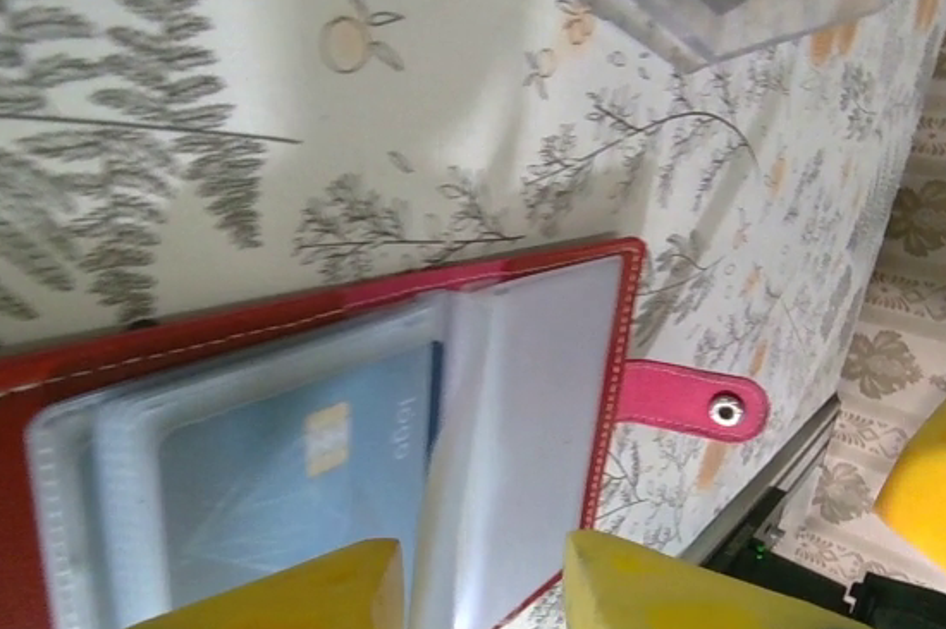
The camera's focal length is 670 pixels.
Q: what's the side-to-side gap from the fingers to the blue credit card at pixel <303, 442>
Answer in centimeters. Number only. Use signs: + is left.
A: 2.6
Q: what's the forward distance to the blue credit card at pixel <303, 442> from the fingertips along the approach axis
Answer in centimeters. Number only.
A: 1.0
Q: From the end effector's own viewpoint, up or down to point at the blue credit card at pixel <303, 442>?
A: up
